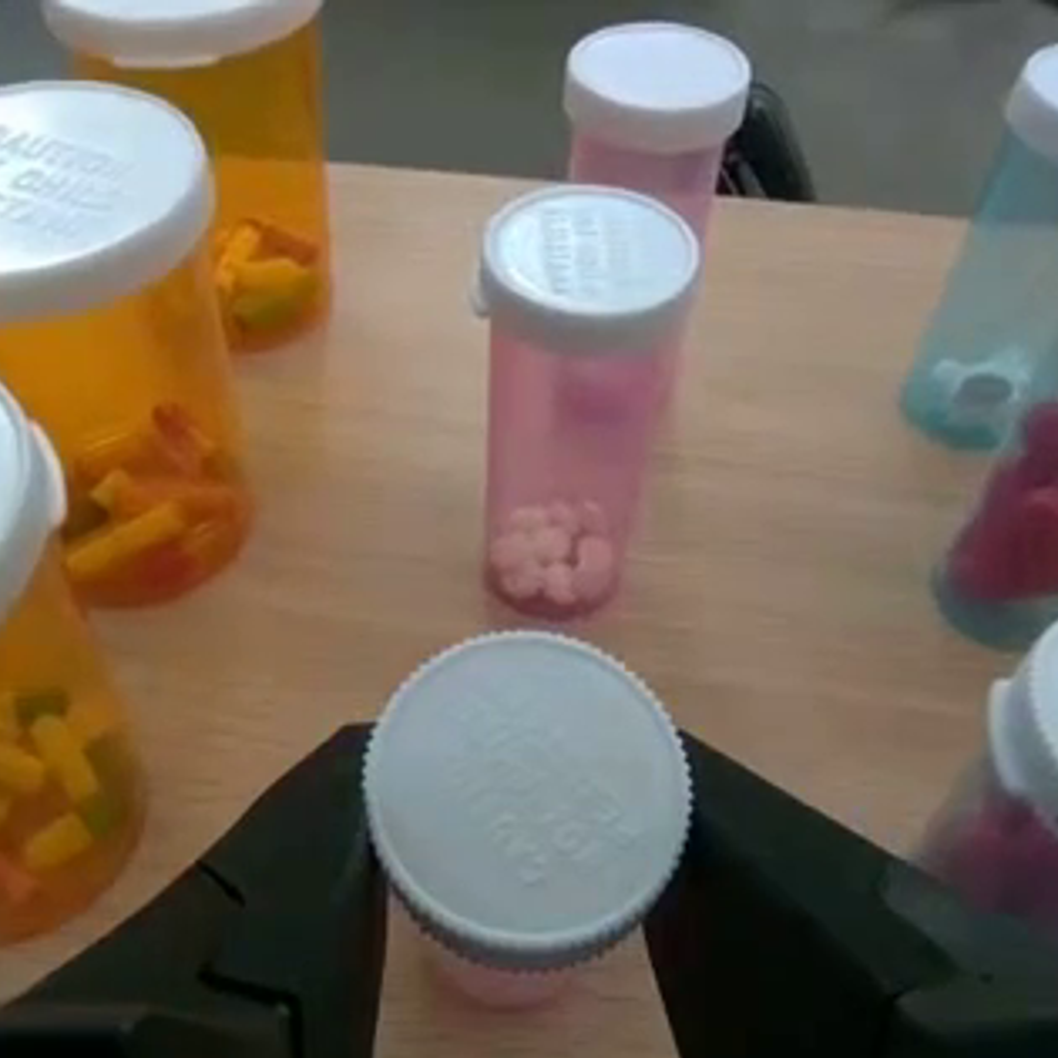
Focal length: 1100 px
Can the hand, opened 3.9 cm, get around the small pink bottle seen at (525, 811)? yes
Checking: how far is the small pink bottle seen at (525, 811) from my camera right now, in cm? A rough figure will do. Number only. 9
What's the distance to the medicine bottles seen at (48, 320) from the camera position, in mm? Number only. 129
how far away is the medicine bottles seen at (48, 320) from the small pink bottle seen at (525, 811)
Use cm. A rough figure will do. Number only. 8
